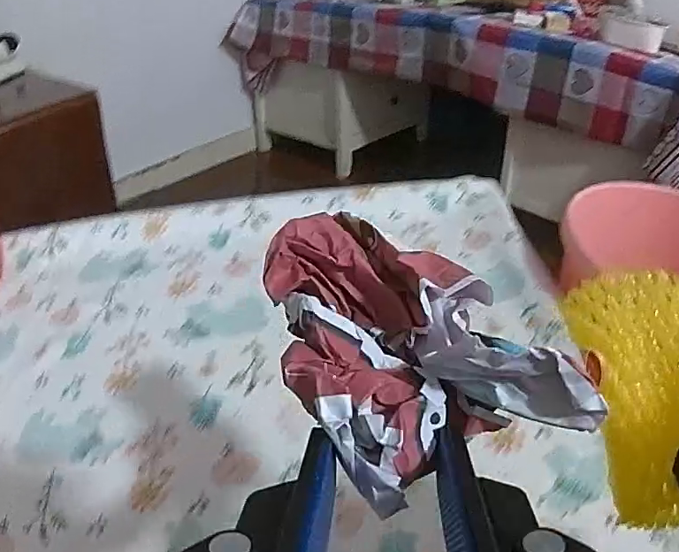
The spot at pixel (537, 530) is how far from the floral table at (57, 380)? (in m)
Answer:
0.305 m
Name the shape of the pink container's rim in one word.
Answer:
Round
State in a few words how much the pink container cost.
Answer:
Can't tell from the photo
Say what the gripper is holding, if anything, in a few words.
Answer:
A crumpled piece of paper
Quick one: depth of the floral table at (57, 380)? (in m)
Answer:
0.301 m
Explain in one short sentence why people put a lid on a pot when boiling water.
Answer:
A lid traps heat, so the water boils faster.
What distance separates the spot at pixel (560, 95) from the camera? (in m)
Answer:
1.053 m
Could you estimate how far the checked-cloth side table at (482, 53) is from the camera? (in m)
Answer:
1.127 m
